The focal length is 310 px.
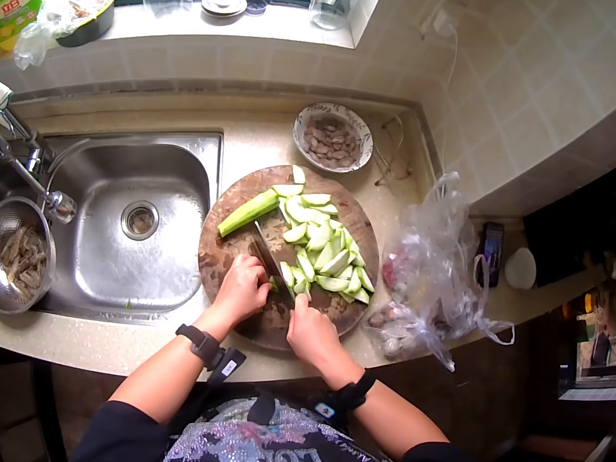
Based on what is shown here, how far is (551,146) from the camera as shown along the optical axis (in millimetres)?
359

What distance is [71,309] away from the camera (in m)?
0.496

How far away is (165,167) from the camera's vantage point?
77.8cm

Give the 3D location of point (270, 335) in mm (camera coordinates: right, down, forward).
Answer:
(-64, 184, 511)

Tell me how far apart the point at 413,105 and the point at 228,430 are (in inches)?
30.09

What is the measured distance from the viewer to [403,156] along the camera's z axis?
69.0 centimetres

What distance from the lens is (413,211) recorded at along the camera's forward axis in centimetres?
54.2

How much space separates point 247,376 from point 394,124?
64.7cm

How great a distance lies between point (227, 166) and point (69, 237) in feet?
1.658

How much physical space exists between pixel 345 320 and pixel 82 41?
0.736 metres

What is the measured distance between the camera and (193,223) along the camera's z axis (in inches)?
30.56

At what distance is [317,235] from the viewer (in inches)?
21.70

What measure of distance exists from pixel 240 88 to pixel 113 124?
32.1 centimetres

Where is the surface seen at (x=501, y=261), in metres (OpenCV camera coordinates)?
(0.516, 0.091, 0.696)

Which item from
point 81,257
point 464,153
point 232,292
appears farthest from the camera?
point 81,257

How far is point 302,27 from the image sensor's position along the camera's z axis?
1.659 ft

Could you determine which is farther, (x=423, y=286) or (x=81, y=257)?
(x=81, y=257)

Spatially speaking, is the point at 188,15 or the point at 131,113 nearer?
the point at 188,15

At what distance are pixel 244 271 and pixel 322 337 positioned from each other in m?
0.153

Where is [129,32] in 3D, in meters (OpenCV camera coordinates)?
(-0.343, -0.374, 0.419)

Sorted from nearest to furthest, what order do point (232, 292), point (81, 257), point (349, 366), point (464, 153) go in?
point (349, 366), point (232, 292), point (464, 153), point (81, 257)

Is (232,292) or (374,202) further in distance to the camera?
(374,202)

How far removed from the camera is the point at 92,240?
68.3 centimetres
